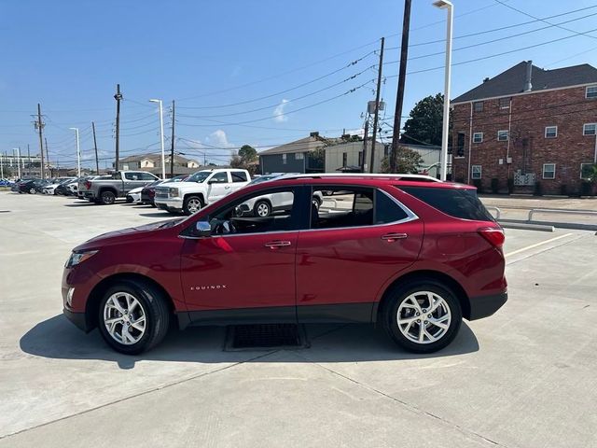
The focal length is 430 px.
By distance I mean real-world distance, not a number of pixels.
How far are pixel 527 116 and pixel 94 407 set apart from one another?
41.4 meters

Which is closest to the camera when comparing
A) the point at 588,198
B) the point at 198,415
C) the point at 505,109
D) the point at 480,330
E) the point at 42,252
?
the point at 198,415

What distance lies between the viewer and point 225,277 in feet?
13.1

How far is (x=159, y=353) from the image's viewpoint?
13.8 feet

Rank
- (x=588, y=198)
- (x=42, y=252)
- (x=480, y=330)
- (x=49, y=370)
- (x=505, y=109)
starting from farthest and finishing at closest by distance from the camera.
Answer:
(x=505, y=109) > (x=588, y=198) > (x=42, y=252) > (x=480, y=330) > (x=49, y=370)

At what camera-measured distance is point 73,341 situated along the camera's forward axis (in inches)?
180

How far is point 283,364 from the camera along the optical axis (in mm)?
3922

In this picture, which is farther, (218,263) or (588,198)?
(588,198)

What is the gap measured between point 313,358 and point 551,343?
2.43m

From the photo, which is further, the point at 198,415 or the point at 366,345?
the point at 366,345

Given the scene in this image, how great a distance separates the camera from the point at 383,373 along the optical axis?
3742 millimetres

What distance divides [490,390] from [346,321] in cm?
132

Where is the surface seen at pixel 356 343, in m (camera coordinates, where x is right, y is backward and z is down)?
(0.59, -4.43, 1.21)

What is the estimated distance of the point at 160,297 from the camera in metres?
4.09

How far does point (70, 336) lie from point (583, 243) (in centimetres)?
1076

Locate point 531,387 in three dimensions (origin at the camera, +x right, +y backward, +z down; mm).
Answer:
(1854, -3461, 1304)

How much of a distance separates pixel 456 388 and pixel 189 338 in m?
2.66

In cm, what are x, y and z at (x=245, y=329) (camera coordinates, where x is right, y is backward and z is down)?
(-59, -483, 118)

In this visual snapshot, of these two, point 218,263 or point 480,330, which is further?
point 480,330

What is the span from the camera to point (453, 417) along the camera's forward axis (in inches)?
120

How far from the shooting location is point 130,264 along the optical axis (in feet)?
13.2

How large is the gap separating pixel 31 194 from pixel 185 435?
46.3m

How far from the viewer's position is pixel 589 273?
728 centimetres
